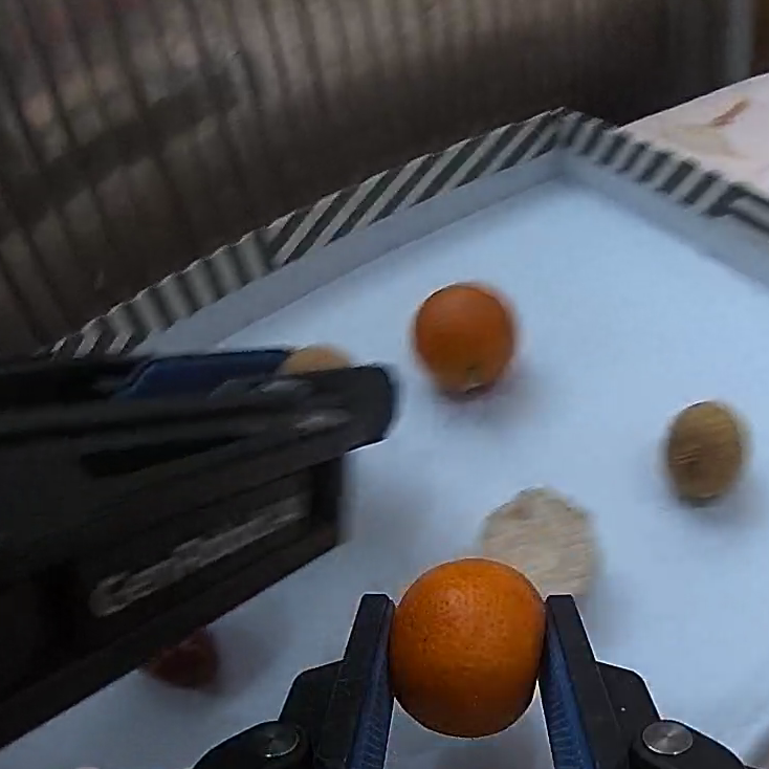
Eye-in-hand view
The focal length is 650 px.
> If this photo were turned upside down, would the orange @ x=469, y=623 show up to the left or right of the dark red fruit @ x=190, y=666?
Left
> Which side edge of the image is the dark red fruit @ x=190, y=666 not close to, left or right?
Right
